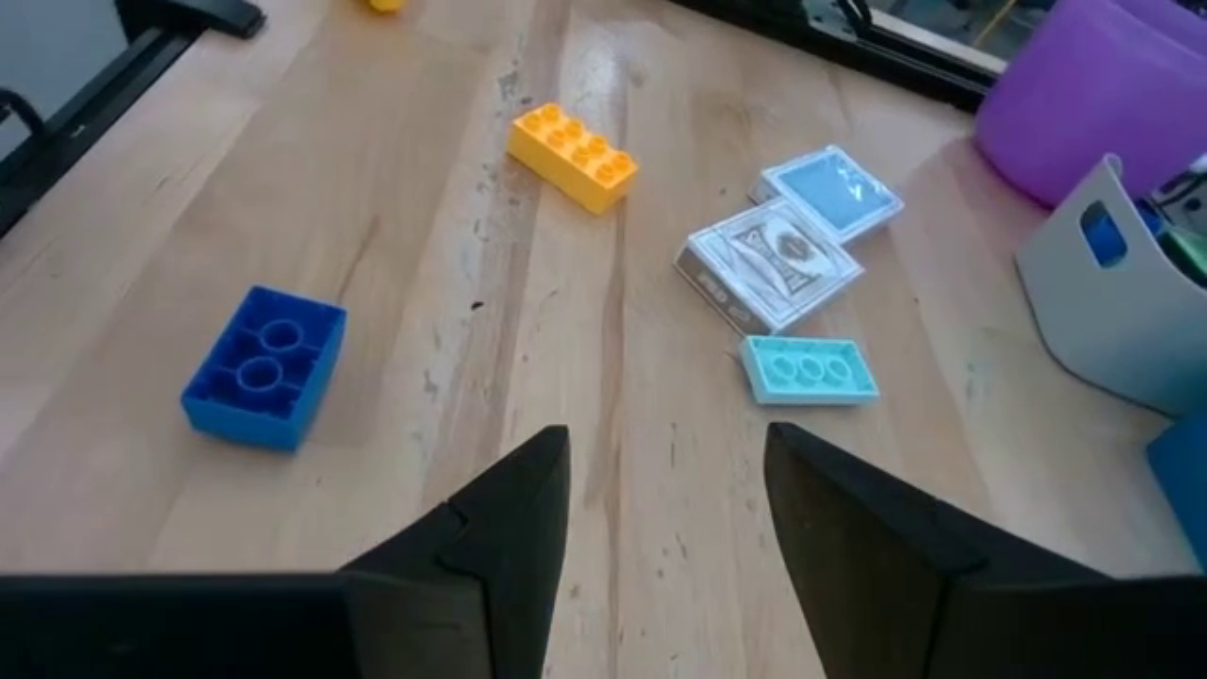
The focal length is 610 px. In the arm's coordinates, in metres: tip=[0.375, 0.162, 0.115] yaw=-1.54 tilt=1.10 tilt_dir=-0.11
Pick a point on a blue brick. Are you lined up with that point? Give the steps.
Blue brick: at (264, 366)
Spot straight below the gripper: (542, 631)
Offset right in the picture: about -0.100 m
Offset up in the picture: about 0.063 m
Picture right, in the arm's axes = (cos(yaw), sin(yaw)) = (cos(-1.54), sin(-1.54)) = (0.031, -1.000)
Picture up, in the arm's axes = (-sin(yaw), cos(yaw)) = (1.000, 0.031)
Move = offset right * picture right + offset up * picture up = -0.100 * (0.031, -1.000) + 0.063 * (1.000, 0.031) = (0.060, 0.102) m
New position = tip + move = (0.375, 0.162) + (0.060, 0.102) = (0.435, 0.264) m
Length of the move = sqrt(0.060^2 + 0.102^2) = 0.118 m
Lined up (within 0.02 m)? 0.118 >= 0.02, so no
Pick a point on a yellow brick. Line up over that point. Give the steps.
Yellow brick: at (572, 153)
Spot straight below the gripper: (542, 631)
Offset right in the picture: about -0.007 m (as if seen from straight overhead; perspective puts the point's pixel right of the landing spot)
Offset up in the picture: about 0.221 m
Picture right, in the arm's axes = (cos(yaw), sin(yaw)) = (cos(-1.54), sin(-1.54)) = (0.031, -1.000)
Picture up, in the arm's axes = (-sin(yaw), cos(yaw)) = (1.000, 0.031)
Move = offset right * picture right + offset up * picture up = -0.007 * (0.031, -1.000) + 0.221 * (1.000, 0.031) = (0.221, 0.014) m
New position = tip + move = (0.375, 0.162) + (0.221, 0.014) = (0.596, 0.176) m
Length of the move = sqrt(0.221^2 + 0.014^2) = 0.221 m
Lined up already (within 0.02 m)? 0.221 >= 0.02, so no
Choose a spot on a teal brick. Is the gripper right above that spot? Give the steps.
Teal brick: at (811, 368)
Spot straight below the gripper: (542, 631)
Offset right in the picture: about 0.119 m
Offset up in the picture: about 0.124 m
Picture right, in the arm's axes = (cos(yaw), sin(yaw)) = (cos(-1.54), sin(-1.54)) = (0.031, -1.000)
Picture up, in the arm's axes = (-sin(yaw), cos(yaw)) = (1.000, 0.031)
Move = offset right * picture right + offset up * picture up = 0.119 * (0.031, -1.000) + 0.124 * (1.000, 0.031) = (0.128, -0.115) m
New position = tip + move = (0.375, 0.162) + (0.128, -0.115) = (0.503, 0.047) m
Length of the move = sqrt(0.128^2 + (-0.115)^2) = 0.172 m
Lined up (within 0.02 m)? 0.172 >= 0.02, so no
